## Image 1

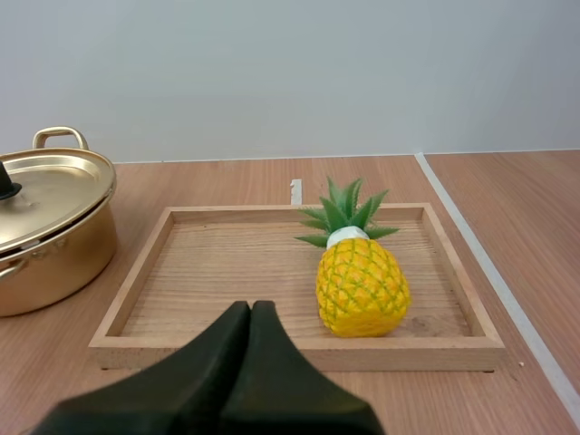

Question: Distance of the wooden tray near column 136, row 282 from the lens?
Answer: About 0.274 meters from the camera.

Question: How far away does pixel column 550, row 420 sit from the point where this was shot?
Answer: The camera is 0.199 meters from pixel column 550, row 420.

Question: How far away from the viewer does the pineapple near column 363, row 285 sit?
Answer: Looks like 0.205 meters.

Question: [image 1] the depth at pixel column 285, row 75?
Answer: Approximately 0.410 meters.

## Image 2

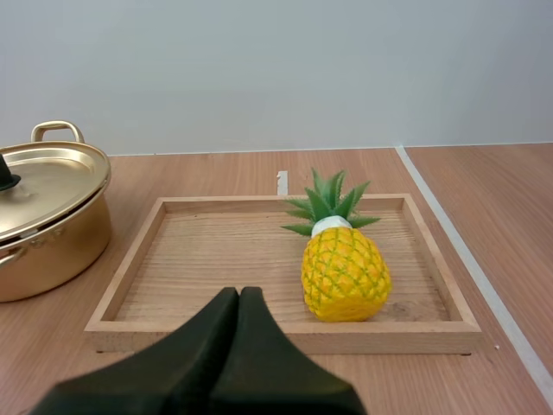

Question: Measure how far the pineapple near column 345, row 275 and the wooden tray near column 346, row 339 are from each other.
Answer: Straight line: 0.047 meters.

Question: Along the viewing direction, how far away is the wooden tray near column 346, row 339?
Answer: It's roughly 0.218 meters from the lens.

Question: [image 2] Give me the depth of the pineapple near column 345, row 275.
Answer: Its depth is about 0.204 meters.

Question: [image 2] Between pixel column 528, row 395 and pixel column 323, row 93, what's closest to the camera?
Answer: pixel column 528, row 395

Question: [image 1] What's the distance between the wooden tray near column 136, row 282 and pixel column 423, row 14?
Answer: Around 0.384 meters.

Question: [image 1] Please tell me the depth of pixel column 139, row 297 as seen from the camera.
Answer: It's roughly 0.276 meters from the lens.

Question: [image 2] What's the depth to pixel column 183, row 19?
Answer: 0.374 meters from the camera.

